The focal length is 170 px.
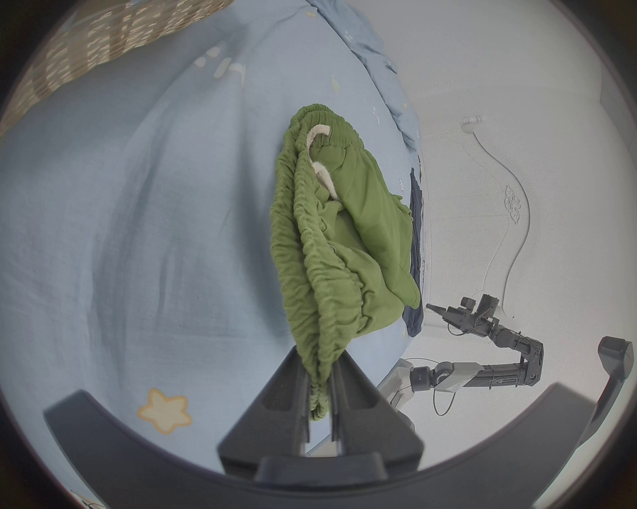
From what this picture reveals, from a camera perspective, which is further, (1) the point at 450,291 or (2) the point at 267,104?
(1) the point at 450,291

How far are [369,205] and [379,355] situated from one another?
322 mm

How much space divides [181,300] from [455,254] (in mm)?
1091

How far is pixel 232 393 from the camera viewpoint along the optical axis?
0.095 metres

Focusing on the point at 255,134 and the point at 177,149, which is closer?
the point at 177,149

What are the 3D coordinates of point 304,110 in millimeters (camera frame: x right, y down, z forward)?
(-11, -124, 121)

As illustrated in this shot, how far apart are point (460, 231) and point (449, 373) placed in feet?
2.472

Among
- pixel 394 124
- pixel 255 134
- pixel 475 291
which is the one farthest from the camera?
pixel 475 291

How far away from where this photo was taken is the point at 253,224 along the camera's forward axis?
0.388 feet

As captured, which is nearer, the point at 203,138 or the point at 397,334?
the point at 203,138

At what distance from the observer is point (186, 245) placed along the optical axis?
0.274 feet

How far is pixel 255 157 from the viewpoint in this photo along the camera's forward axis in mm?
117

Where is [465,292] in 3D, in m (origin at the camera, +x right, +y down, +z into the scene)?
(0.779, 0.198, 0.721)

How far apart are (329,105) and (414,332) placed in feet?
2.496

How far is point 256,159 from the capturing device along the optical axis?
0.386 ft

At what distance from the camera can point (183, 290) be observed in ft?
0.267

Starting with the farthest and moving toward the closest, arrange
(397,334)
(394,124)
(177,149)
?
(394,124) > (397,334) > (177,149)

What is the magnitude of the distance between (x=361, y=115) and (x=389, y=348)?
54.2 centimetres

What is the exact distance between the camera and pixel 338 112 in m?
0.216

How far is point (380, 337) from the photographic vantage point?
32.6 centimetres

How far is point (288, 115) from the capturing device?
0.140 metres

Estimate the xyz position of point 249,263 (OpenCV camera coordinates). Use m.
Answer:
(-0.048, 0.006, 0.116)

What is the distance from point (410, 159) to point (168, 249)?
988 millimetres
